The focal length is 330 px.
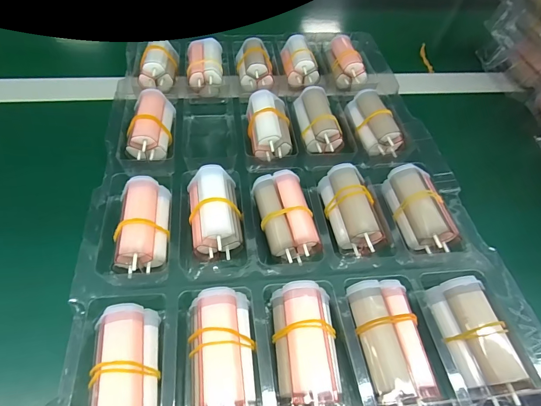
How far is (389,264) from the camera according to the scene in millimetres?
253

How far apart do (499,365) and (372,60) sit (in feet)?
1.019

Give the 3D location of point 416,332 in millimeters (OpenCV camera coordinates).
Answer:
(84, 75, 196)

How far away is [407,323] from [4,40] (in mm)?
1781

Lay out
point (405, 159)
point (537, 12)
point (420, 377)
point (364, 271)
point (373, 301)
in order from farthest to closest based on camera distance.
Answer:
point (537, 12) > point (405, 159) > point (364, 271) > point (373, 301) > point (420, 377)

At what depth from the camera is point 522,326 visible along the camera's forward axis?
21.0 cm

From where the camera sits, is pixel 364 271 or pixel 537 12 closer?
pixel 364 271

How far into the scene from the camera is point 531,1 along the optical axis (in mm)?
368

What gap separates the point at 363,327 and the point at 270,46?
0.311 meters

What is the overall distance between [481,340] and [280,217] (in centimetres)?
13.8

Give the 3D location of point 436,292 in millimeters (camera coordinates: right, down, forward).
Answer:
(108, 59, 223)

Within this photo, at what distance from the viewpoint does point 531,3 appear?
0.370 meters

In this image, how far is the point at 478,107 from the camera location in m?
0.415

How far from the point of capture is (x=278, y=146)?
28.2cm

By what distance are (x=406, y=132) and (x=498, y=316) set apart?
16.6 centimetres

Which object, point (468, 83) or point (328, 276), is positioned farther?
point (468, 83)

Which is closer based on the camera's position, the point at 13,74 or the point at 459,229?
the point at 459,229

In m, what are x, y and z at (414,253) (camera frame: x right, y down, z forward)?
(0.109, 0.038, 0.258)

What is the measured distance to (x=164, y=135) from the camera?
28.1 cm

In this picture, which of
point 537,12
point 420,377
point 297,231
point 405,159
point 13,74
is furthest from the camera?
point 13,74

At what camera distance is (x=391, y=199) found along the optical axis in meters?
0.273

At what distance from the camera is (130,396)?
16.0cm

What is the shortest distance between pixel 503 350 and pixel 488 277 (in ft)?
0.161
